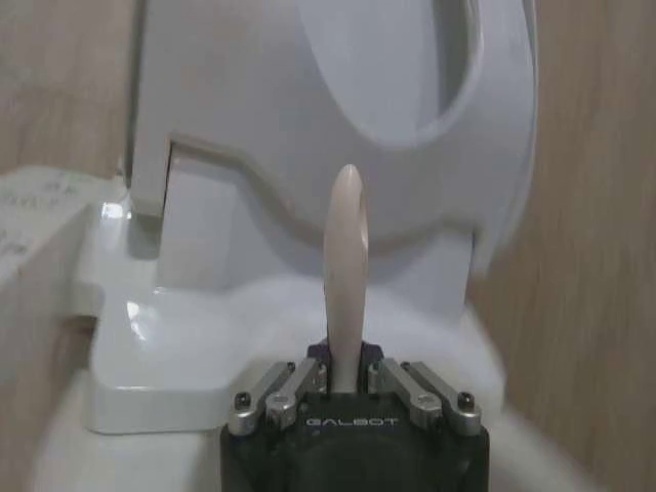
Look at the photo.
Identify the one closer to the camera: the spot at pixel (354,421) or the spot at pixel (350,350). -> spot at pixel (354,421)
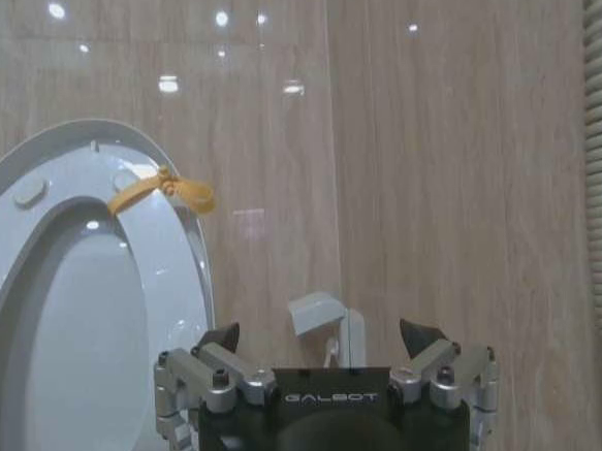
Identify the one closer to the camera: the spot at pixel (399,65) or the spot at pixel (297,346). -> spot at pixel (399,65)
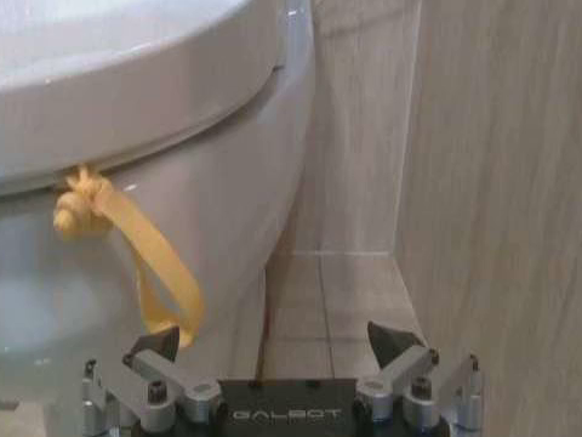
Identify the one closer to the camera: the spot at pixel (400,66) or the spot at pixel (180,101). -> spot at pixel (180,101)
